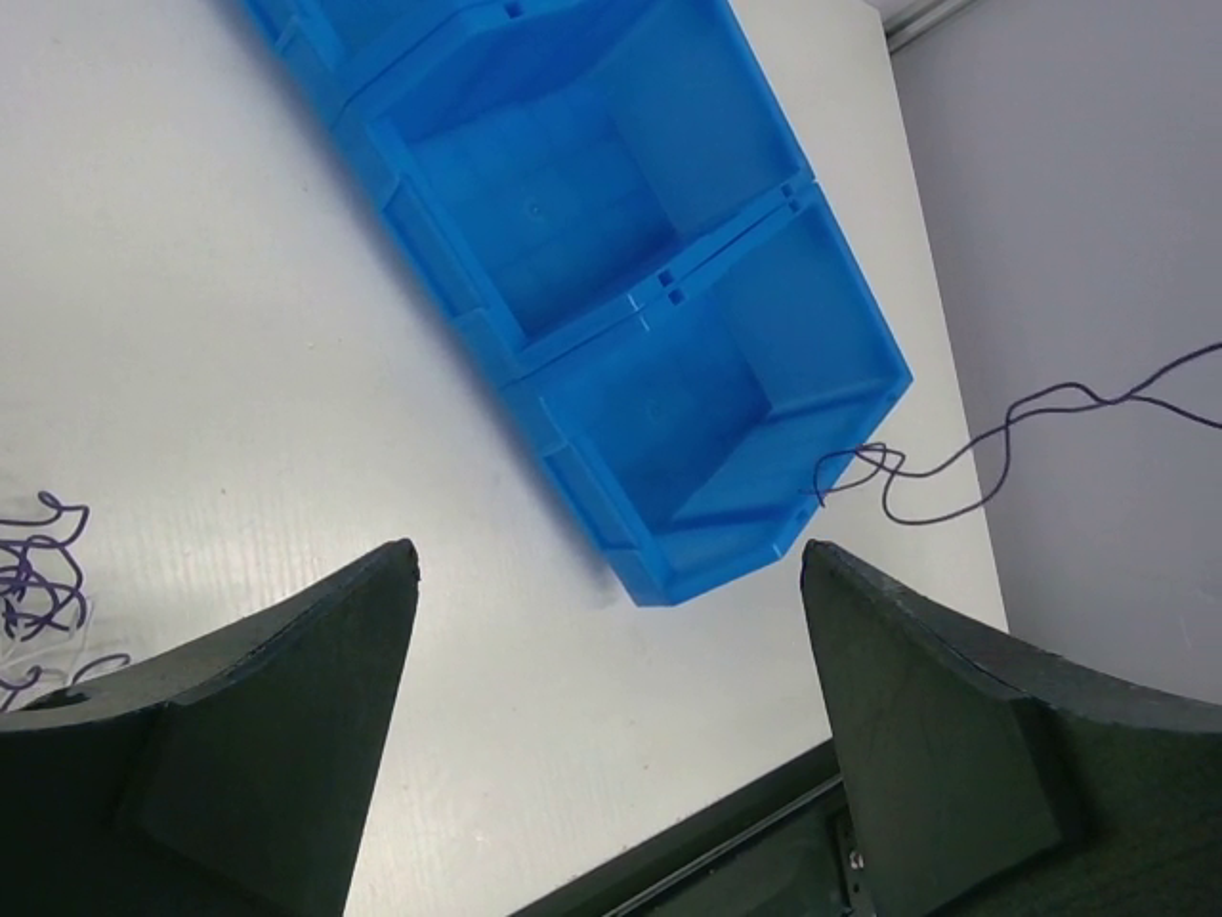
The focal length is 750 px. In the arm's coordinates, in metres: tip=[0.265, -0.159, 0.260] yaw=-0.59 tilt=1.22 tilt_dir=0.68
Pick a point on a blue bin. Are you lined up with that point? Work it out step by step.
Blue bin: at (680, 430)
Spot straight below the gripper: (265, 605)
Gap right in the image ≈ 0.257 m
Gap up in the image ≈ 0.126 m
Image right, in the arm's axes = (cos(yaw), sin(yaw)) = (cos(-0.59), sin(-0.59)) = (0.831, -0.556)
Image up, in the arm's axes = (-sin(yaw), cos(yaw)) = (0.556, 0.831)
Move = gap right · image right + gap up · image up = 0.257 · (0.831, -0.556) + 0.126 · (0.556, 0.831) = (0.284, -0.038) m
Target = tip + move = (0.265, -0.159) + (0.284, -0.038) = (0.549, -0.197) m
Length of the move = √(0.284² + (-0.038)²) = 0.287 m
Lined up (within 0.02 m)? 0.287 ≥ 0.02, so no
